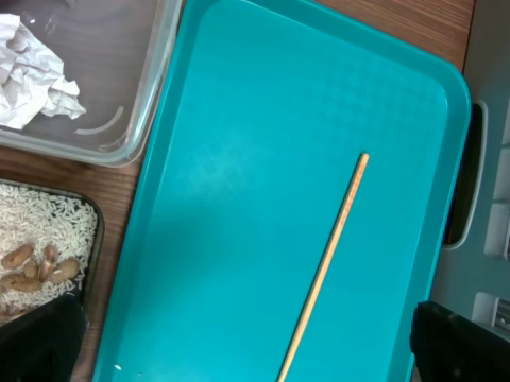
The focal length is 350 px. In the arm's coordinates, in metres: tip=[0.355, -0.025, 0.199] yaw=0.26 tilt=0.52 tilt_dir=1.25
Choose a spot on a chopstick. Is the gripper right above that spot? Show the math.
Chopstick: pixel (343, 213)
Going straight down, the gripper lands at: (175, 224)
Offset right in the image ≈ 0.159 m
Offset up in the image ≈ 0.007 m
Image right, in the arm's axes = (cos(yaw), sin(yaw)) = (cos(0.26), sin(0.26)) = (0.966, 0.257)
Image up, in the arm's axes = (-sin(yaw), cos(yaw)) = (-0.257, 0.966)
Move = offset right × image right + offset up × image up = 0.159 × (0.966, 0.257) + 0.007 × (-0.257, 0.966) = (0.152, 0.048) m
Target = tip + move = (0.355, -0.025) + (0.152, 0.048) = (0.507, 0.023) m
Length of the move = √(0.152² + 0.048²) = 0.159 m
Lined up (within 0.02 m)? 0.159 ≥ 0.02, so no
